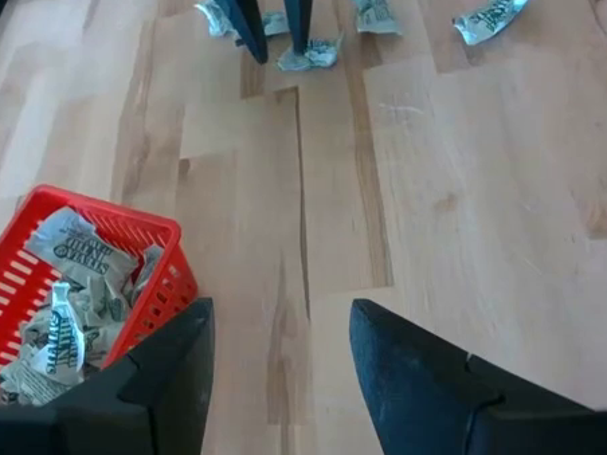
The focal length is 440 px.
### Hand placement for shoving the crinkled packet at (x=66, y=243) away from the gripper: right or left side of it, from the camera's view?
right

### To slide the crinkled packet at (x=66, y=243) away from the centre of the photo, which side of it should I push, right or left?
right

